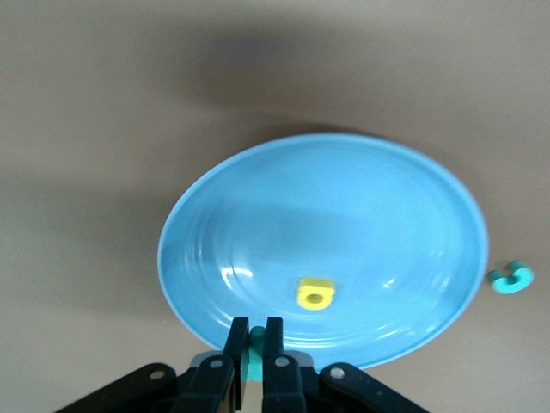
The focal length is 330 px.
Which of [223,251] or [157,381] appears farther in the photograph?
[223,251]

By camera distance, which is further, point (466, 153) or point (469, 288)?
point (469, 288)

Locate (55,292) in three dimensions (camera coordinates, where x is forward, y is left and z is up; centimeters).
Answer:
(24.9, 16.8, -6.2)

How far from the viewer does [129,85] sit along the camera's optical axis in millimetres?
165

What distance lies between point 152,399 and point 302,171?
0.127 m

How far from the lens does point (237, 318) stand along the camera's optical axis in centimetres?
15.8

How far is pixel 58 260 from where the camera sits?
231 mm

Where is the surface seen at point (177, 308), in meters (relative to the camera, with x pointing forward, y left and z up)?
(0.220, 0.066, -0.065)

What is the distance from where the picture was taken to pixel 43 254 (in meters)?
0.228

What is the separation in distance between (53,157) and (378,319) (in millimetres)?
239

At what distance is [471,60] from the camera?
0.157 metres

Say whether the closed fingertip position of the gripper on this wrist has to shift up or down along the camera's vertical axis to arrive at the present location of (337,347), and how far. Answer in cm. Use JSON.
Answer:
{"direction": "down", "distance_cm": 4.5}

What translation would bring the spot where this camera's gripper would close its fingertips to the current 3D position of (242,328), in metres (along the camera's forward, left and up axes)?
(-0.016, 0.005, 0.010)

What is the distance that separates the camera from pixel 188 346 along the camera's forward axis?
285mm

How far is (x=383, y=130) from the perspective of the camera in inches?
6.97

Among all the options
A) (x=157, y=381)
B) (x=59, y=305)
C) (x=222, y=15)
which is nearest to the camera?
(x=157, y=381)

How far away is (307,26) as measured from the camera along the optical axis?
15.0 centimetres

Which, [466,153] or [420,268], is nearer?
[466,153]

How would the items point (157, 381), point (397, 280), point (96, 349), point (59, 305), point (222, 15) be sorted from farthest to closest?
point (96, 349) → point (59, 305) → point (397, 280) → point (222, 15) → point (157, 381)

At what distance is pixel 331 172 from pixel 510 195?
0.111 meters

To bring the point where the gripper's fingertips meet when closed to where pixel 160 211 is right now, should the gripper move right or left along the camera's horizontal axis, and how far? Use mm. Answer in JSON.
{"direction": "left", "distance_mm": 63}

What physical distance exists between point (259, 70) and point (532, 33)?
0.126 metres

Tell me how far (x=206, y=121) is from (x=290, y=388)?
13.2 cm

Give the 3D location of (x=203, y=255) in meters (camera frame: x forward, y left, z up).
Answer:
(0.215, 0.048, -0.029)

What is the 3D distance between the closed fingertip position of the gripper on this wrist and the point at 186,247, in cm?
7.4

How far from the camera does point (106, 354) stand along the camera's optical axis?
29.3 cm

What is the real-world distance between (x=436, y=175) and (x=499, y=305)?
0.153 metres
